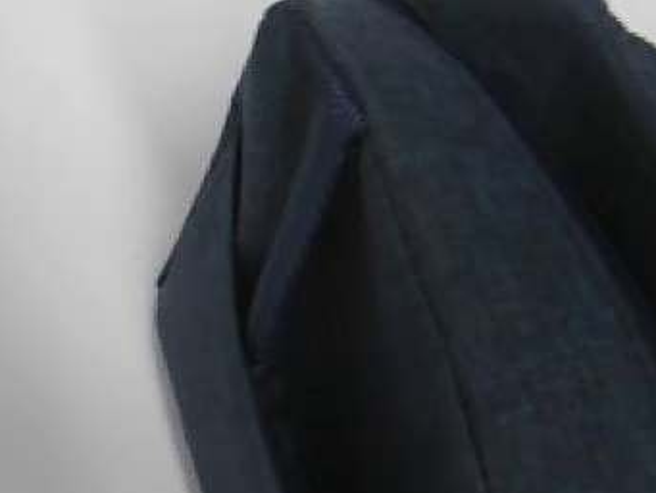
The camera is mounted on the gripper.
**From where the camera is, is the spot at pixel (468, 54) the more distant one compared to the spot at pixel (474, 180)?**
Yes.

**which one closer to camera, the spot at pixel (314, 62) or the spot at pixel (27, 372)?**
That's the spot at pixel (314, 62).

**distance camera the spot at pixel (216, 74)
A rough figure will do.**
0.44 meters, roughly.

**Tell me how far into the scene the spot at pixel (301, 376) sits, measured from the camera. A rough figure will do.**
About 0.25 meters.

**Please tell me the depth of the spot at pixel (314, 180) as seen from the camera. A rough figure will do.**
Close to 0.23 meters.

